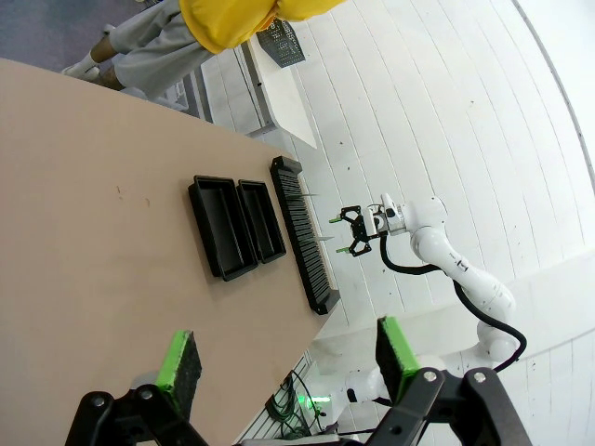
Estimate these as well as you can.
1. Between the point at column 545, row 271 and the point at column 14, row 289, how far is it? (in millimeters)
2309 millimeters
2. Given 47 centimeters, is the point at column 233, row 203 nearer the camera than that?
no
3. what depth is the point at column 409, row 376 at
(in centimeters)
9.5 centimeters
